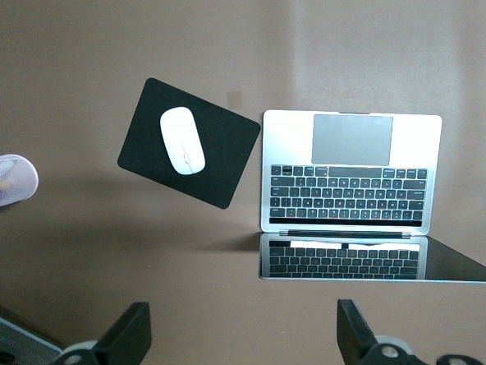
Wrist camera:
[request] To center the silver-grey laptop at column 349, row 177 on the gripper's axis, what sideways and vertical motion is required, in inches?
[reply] To line the gripper up with the silver-grey laptop at column 349, row 177 in its own frame, it should move 6.1 inches to the right and 1.8 inches up.
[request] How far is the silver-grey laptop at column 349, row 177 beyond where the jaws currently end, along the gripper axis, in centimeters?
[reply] Around 39.2 centimeters to go.
